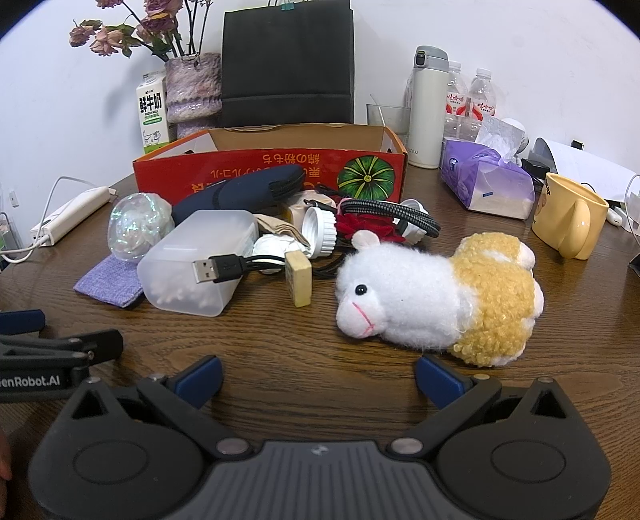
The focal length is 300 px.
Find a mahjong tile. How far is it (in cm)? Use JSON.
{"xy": [298, 278], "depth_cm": 18.2}
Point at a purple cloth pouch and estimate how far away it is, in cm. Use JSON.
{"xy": [110, 281], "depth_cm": 20.8}
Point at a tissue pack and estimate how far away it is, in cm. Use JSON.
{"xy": [485, 180], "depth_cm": 30.3}
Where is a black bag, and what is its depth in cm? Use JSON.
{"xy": [288, 65], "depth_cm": 42.4}
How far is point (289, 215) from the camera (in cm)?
24.9
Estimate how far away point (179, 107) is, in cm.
47.0
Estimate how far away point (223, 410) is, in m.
0.134
